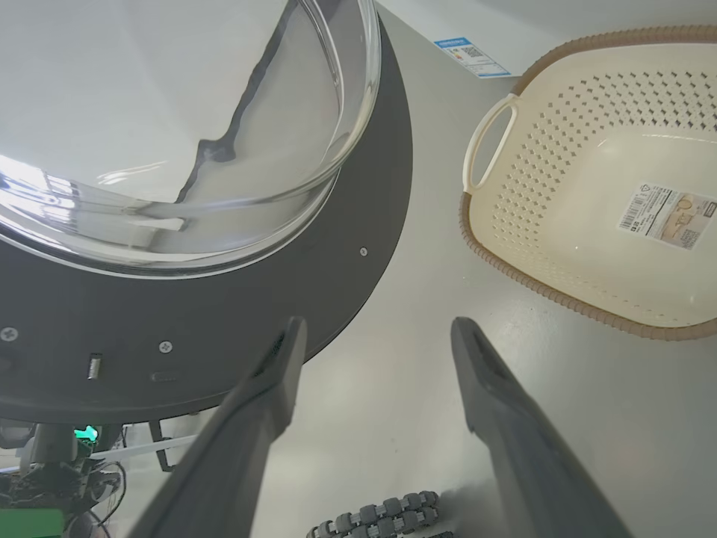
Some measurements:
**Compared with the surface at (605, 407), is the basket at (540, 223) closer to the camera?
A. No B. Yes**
A. No

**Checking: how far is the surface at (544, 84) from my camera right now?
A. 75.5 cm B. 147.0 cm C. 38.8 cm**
C. 38.8 cm

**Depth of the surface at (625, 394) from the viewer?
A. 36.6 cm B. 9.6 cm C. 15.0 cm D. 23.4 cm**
A. 36.6 cm

